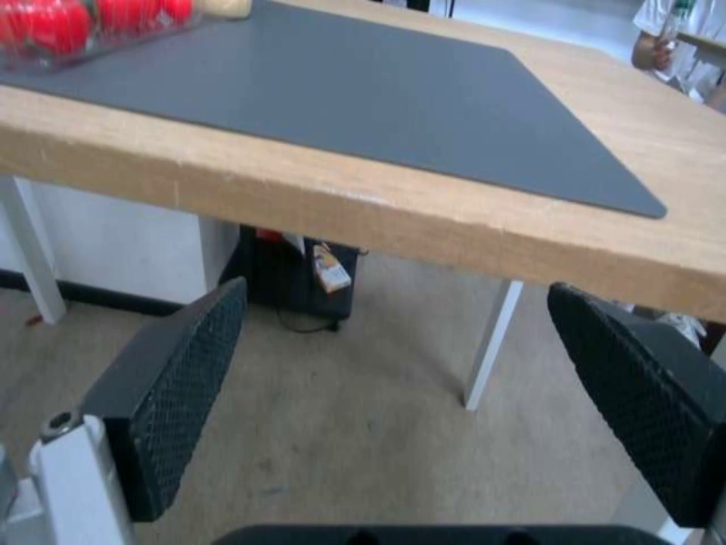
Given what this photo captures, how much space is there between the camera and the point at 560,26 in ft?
8.062

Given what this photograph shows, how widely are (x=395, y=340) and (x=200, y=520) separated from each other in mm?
656

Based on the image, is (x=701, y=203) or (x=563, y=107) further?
(x=563, y=107)

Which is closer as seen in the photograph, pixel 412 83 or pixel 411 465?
pixel 412 83

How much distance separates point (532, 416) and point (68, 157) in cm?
115.0

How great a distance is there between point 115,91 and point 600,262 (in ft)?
0.858

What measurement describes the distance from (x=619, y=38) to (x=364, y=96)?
301.2 centimetres

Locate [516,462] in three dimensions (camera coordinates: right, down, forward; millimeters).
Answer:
(404, 368, 956)

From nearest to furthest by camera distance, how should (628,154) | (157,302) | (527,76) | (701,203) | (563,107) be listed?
1. (701,203)
2. (628,154)
3. (563,107)
4. (527,76)
5. (157,302)

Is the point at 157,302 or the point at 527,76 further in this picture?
the point at 157,302

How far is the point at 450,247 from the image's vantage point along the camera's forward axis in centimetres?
17.0

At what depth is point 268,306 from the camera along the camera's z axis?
1134 mm

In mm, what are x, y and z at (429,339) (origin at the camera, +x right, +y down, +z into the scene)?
(220, 160, 1216)

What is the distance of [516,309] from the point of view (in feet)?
4.581

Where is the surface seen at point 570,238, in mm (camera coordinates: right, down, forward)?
(95, -13, 167)

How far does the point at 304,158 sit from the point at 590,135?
0.758 ft

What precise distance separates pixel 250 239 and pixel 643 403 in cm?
111.6

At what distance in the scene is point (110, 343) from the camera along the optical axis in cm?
101.2

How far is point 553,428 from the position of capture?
1.046 m

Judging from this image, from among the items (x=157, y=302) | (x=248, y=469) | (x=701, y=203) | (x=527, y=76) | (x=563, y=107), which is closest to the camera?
(x=701, y=203)

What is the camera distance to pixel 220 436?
0.883m

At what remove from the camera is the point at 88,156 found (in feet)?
0.555

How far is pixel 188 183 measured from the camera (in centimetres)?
16.9
